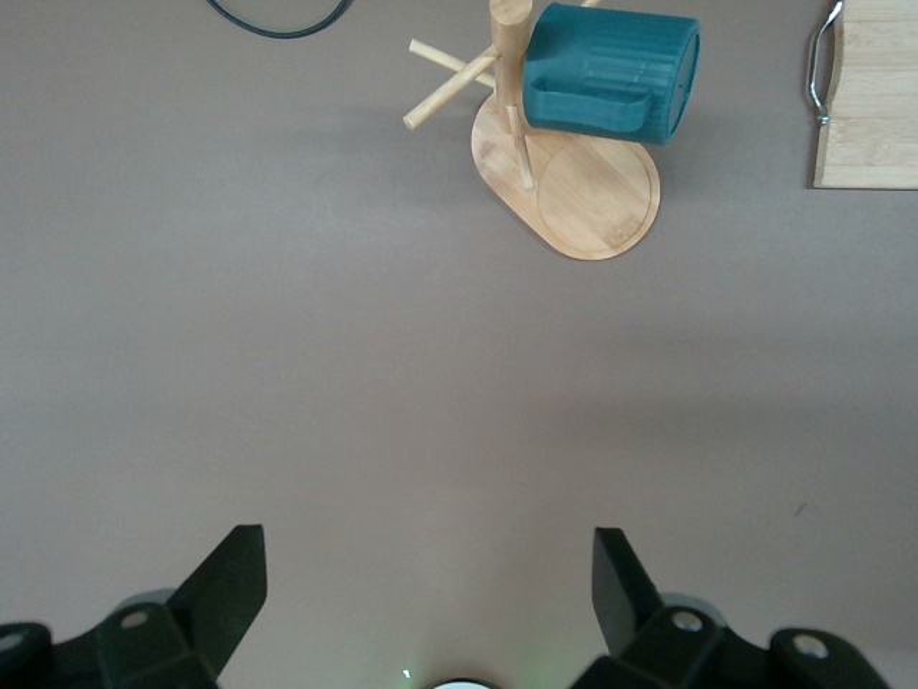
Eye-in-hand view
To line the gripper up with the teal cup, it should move 10 cm right and 22 cm up.
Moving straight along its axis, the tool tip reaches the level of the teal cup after 20 cm.
